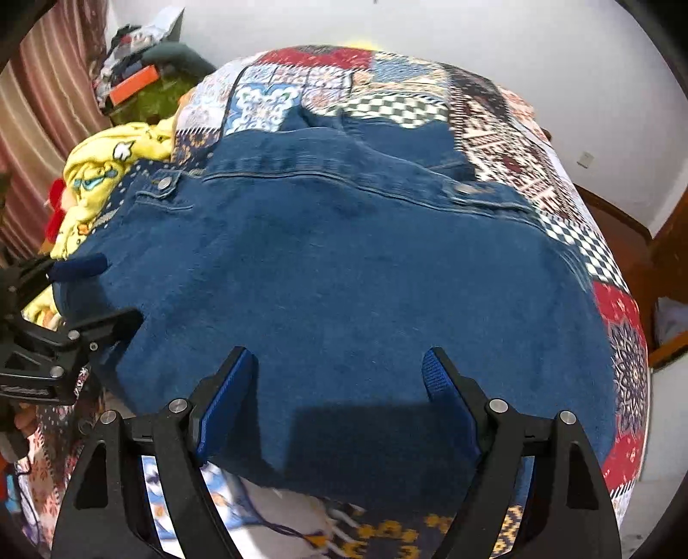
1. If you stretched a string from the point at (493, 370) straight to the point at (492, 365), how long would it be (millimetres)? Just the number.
3
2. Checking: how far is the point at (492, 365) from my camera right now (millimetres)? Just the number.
112
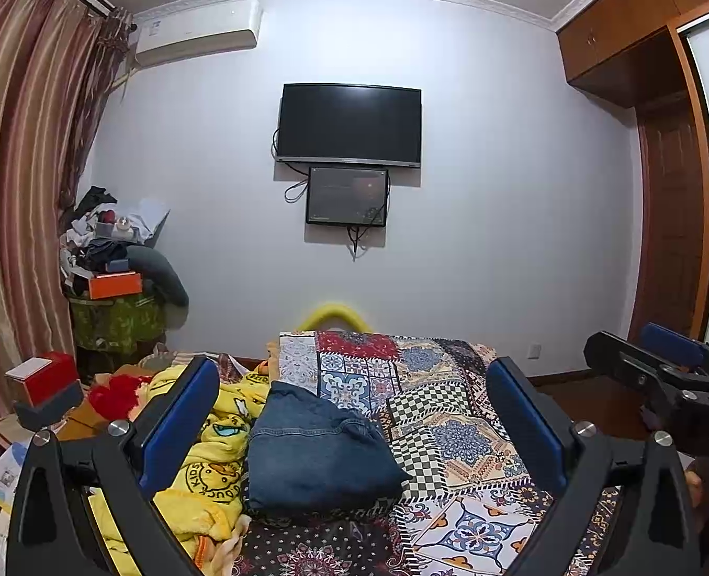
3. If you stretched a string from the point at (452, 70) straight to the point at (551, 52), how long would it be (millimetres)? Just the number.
850
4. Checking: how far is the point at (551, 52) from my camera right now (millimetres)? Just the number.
1404
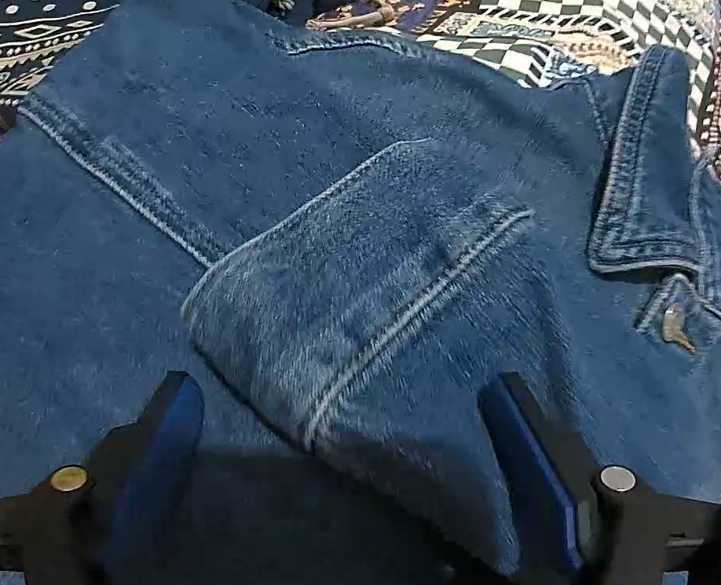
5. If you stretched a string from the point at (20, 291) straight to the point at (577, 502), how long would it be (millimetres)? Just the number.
153
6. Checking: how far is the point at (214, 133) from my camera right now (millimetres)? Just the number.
155
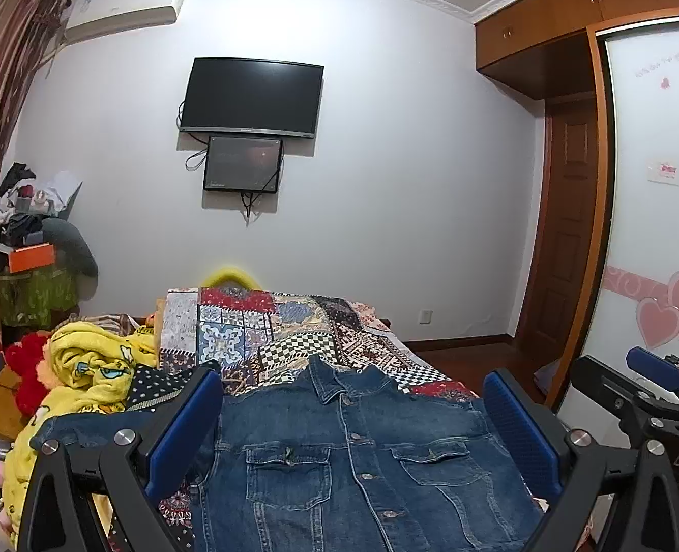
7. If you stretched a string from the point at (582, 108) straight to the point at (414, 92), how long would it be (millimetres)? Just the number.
1236
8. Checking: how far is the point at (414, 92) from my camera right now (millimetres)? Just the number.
1631
